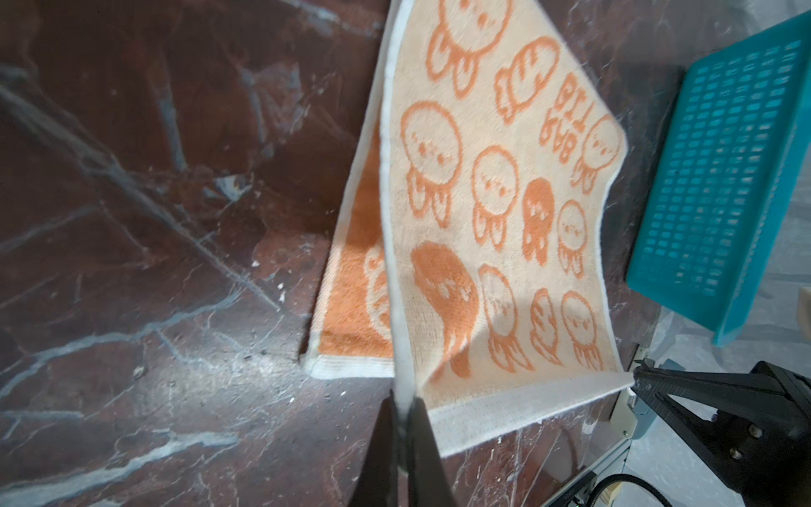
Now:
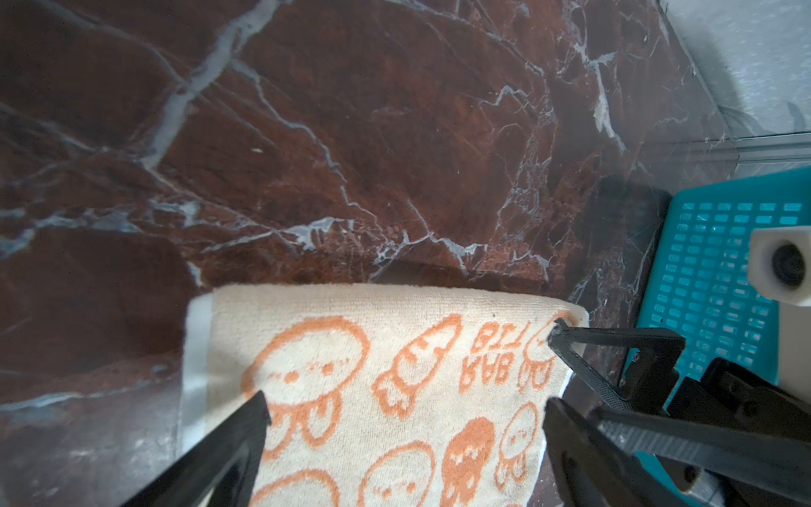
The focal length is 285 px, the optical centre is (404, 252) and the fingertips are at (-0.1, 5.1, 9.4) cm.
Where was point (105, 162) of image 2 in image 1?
out of view
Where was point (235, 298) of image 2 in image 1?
out of view
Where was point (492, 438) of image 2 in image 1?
[552, 211]
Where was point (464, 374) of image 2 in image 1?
[545, 125]
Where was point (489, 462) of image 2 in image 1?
[551, 234]
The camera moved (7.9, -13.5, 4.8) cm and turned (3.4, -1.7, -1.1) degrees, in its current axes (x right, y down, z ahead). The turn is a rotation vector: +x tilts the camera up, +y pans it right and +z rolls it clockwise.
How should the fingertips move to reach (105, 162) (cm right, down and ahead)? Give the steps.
Same point in image 1: out of view, so can't triangulate
Depth ~ 8.4 cm
Right of the camera = (x - centre x) * depth / focal length = (105 - 404) * 8.4 / 285 = -8.8 cm
Down from the camera = (y - centre y) * depth / focal length = (162 - 252) * 8.4 / 285 = -2.7 cm
Offset = (right, down, depth) - fingertips = (-8.8, -2.7, 8.4) - (-0.1, 5.1, 9.4) = (-8.7, -7.8, -1.0) cm
Between the fingers? no
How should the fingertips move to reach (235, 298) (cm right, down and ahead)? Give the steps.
Same point in image 1: out of view, so can't triangulate
Depth ~ 10.3 cm
Right of the camera = (x - centre x) * depth / focal length = (235 - 404) * 10.3 / 285 = -6.1 cm
Down from the camera = (y - centre y) * depth / focal length = (298 - 252) * 10.3 / 285 = 1.7 cm
Offset = (right, down, depth) - fingertips = (-6.1, 1.7, 10.3) - (-0.1, 5.1, 9.4) = (-6.0, -3.4, 0.9) cm
Between the fingers? no
